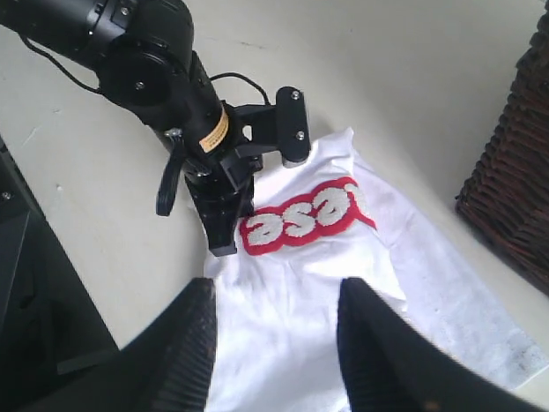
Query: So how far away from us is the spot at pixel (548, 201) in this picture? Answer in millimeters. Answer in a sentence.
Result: The spot at pixel (548, 201) appears at a camera distance of 335 mm.
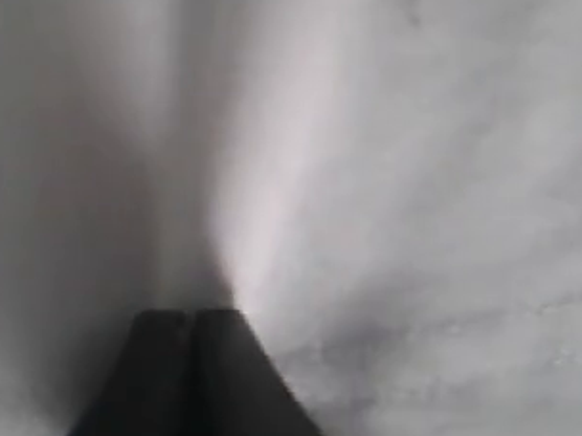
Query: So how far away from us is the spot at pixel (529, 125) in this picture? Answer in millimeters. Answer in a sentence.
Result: The spot at pixel (529, 125) appears at a camera distance of 119 mm.
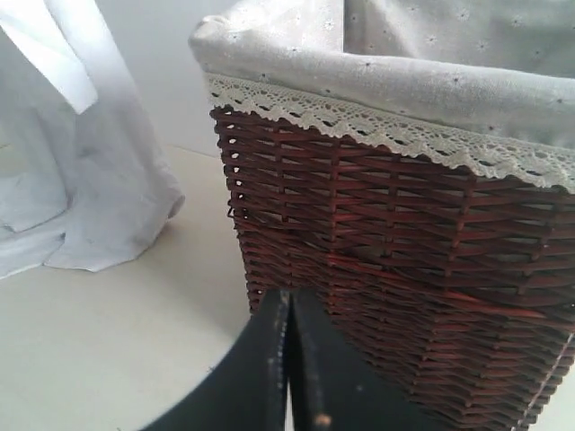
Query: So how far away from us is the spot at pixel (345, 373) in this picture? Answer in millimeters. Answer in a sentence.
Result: The spot at pixel (345, 373) appears at a camera distance of 77 mm.
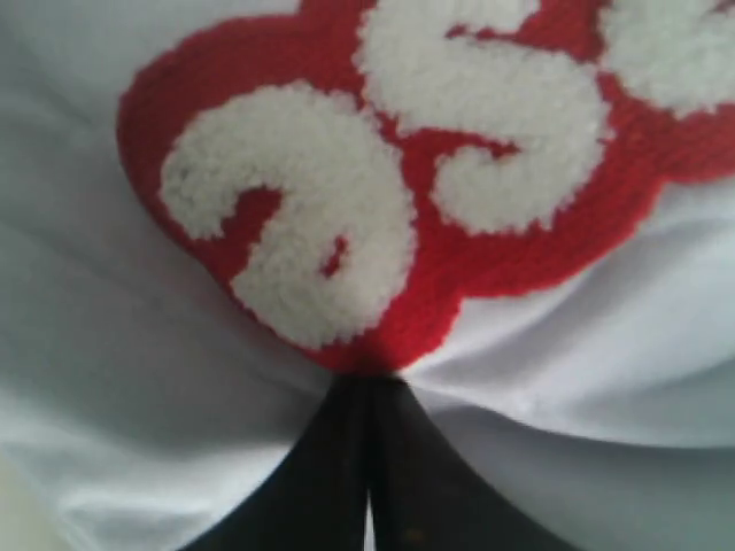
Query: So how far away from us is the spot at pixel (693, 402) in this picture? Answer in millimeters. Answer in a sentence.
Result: The spot at pixel (693, 402) appears at a camera distance of 112 mm.
